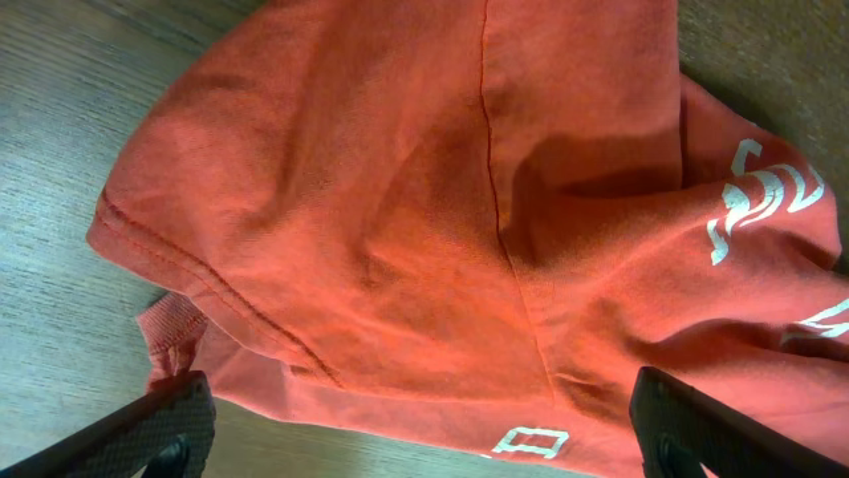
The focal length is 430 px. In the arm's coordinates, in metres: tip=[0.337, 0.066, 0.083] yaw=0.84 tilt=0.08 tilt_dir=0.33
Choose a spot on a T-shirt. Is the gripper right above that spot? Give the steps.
T-shirt: at (458, 218)
Going straight down, the gripper lands at: (411, 242)
Gap right in the picture ~ 0.016 m
Gap up in the picture ~ 0.009 m
Picture right, in the arm's axes = (cos(yaw), sin(yaw)) = (cos(0.84), sin(0.84)) = (0.667, 0.745)
Picture up, in the arm's axes = (-sin(yaw), cos(yaw)) = (-0.745, 0.667)
Move = gap right * picture right + gap up * picture up = 0.016 * (0.667, 0.745) + 0.009 * (-0.745, 0.667) = (0.004, 0.018) m
Goal = tip + move = (0.337, 0.066) + (0.004, 0.018) = (0.341, 0.084) m
Distance to move = sqrt(0.004**2 + 0.018**2) = 0.018 m
Lined up (within 0.02 m)? 0.018 < 0.02, so yes
